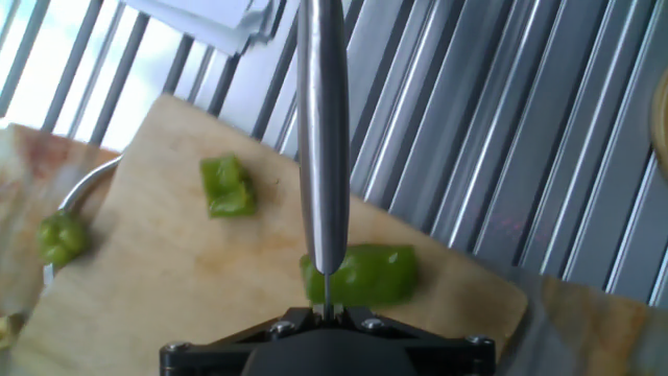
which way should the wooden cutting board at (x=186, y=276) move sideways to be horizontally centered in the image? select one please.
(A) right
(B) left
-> (A) right
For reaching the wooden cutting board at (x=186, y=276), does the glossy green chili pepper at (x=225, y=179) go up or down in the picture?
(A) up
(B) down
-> (B) down
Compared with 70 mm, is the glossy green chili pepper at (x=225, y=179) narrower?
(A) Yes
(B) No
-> (A) Yes
